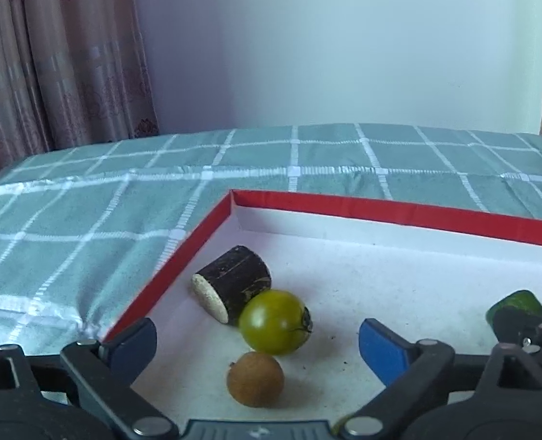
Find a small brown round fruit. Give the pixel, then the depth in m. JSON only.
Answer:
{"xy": [255, 379], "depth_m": 0.146}

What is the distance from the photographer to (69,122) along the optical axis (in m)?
0.831

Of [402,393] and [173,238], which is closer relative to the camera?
[402,393]

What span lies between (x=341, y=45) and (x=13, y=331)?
38.76 inches

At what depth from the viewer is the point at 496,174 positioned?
350 mm

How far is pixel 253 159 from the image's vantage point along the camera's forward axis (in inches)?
16.27

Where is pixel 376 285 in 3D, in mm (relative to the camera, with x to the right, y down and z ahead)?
(67, 41, 220)

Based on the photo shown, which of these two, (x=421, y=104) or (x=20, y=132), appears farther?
(x=421, y=104)

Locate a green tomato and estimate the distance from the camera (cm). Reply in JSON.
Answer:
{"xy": [275, 322], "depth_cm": 16.8}

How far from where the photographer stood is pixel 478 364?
0.082 m

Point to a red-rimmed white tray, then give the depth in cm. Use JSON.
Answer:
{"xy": [366, 207], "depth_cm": 25.0}

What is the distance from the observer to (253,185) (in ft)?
1.161

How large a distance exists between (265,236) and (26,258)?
218mm

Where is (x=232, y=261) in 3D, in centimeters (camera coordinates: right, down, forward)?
(-2.1, 2.3, 19.9)

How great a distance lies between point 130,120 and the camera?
46.60 inches

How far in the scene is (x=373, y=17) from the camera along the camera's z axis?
32.97 inches

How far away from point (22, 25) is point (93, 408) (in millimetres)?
981

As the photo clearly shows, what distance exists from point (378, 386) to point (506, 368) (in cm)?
9.2

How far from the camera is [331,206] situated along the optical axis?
25.8cm

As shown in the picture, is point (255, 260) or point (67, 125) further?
point (67, 125)
